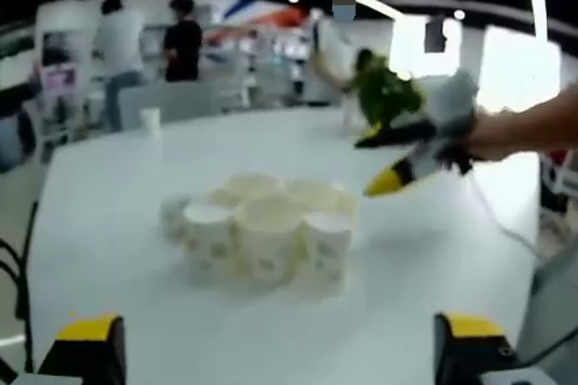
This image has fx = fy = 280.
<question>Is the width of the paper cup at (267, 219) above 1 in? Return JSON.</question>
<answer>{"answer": true}</answer>
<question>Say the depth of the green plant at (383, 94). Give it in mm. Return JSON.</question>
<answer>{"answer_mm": 817}</answer>
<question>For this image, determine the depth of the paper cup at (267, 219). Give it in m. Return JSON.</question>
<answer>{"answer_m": 0.293}</answer>
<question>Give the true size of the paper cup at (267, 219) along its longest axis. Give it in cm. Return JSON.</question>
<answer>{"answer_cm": 10.0}</answer>
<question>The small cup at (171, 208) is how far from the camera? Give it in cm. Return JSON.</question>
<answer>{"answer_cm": 38.3}</answer>
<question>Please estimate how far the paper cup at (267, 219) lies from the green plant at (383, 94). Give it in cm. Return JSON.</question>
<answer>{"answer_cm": 74.3}</answer>
